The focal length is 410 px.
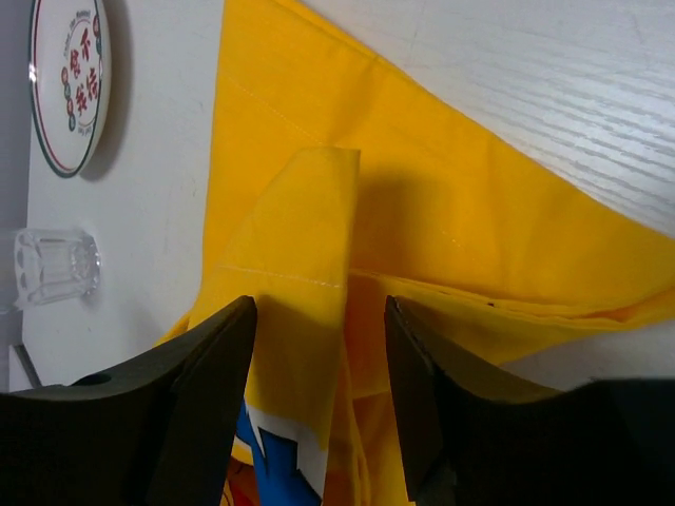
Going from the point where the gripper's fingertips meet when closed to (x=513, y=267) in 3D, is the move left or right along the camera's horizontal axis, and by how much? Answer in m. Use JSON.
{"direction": "right", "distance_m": 0.070}

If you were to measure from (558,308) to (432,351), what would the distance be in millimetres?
68

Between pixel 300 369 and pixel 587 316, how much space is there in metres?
0.095

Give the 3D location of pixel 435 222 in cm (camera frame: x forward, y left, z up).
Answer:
(17.0, -4.0, 1.5)

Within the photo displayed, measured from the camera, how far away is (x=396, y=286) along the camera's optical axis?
16.3 cm

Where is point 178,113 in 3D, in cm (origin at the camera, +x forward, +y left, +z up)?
(29.3, 11.3, 10.4)

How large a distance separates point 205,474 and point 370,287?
9.9cm

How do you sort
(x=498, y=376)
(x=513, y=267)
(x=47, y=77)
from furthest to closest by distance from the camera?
(x=47, y=77) > (x=513, y=267) > (x=498, y=376)

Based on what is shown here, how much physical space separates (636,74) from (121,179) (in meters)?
0.371

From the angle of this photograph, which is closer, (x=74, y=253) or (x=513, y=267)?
(x=513, y=267)

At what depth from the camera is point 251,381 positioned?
5.68 inches

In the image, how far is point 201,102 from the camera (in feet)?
0.896

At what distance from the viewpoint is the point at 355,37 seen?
18.9 centimetres

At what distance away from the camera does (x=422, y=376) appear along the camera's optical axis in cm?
8.4

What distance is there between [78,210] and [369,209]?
0.392m

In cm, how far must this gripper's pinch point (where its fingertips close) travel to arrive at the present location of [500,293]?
6.7

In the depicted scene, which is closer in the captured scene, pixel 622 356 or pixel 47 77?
pixel 622 356

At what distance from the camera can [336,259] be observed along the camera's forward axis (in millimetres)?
134

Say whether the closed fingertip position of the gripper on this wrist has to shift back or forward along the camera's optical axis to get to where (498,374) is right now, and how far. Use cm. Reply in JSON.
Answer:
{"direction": "back", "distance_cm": 7.0}

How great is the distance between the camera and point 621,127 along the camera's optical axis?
5.00 inches

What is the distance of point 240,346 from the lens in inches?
4.69

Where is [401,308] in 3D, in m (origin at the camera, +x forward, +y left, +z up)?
(0.128, -0.020, -0.015)

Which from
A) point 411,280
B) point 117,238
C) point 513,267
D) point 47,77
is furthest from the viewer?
point 47,77

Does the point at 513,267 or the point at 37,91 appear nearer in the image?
the point at 513,267

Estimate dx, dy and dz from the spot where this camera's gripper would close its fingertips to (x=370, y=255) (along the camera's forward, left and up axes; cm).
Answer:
(4.1, -2.1, 1.8)

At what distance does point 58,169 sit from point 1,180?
0.267 metres

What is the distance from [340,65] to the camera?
7.50 inches
